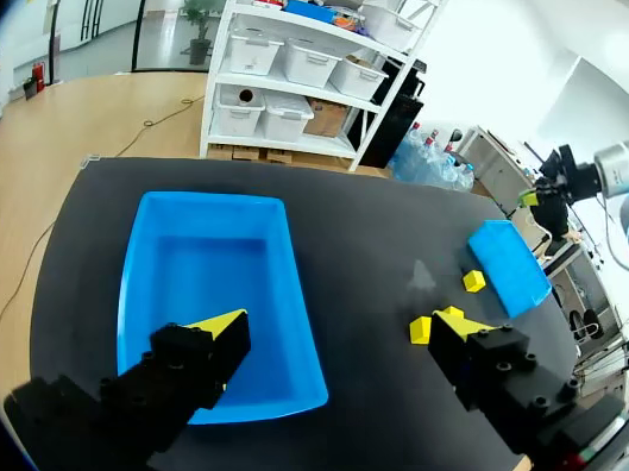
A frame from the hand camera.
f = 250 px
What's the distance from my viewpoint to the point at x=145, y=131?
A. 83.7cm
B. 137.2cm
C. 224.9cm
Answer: B
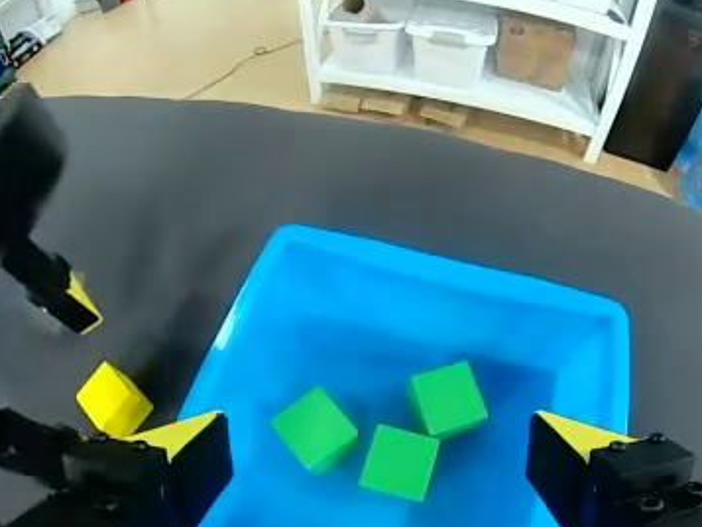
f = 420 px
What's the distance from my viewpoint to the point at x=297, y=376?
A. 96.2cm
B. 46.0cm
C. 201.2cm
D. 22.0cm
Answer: D
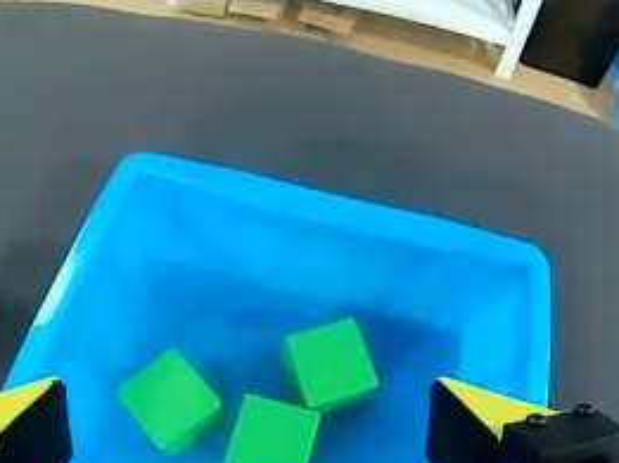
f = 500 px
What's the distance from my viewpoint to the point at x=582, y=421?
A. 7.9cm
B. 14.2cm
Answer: A
